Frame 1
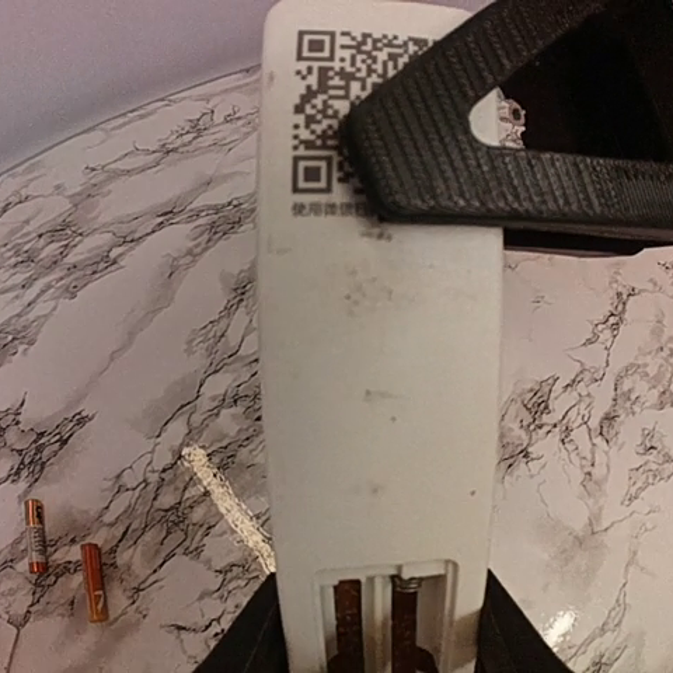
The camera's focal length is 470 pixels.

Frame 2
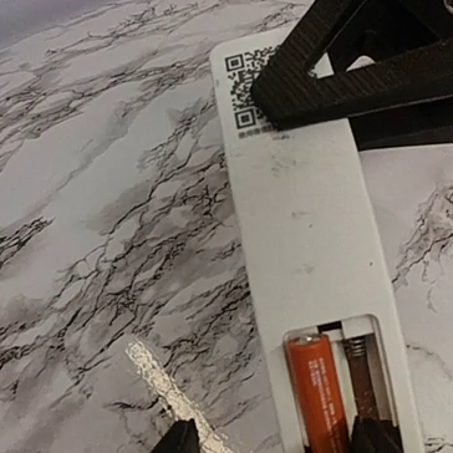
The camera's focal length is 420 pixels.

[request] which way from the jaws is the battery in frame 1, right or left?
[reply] left
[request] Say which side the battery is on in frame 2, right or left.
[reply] right
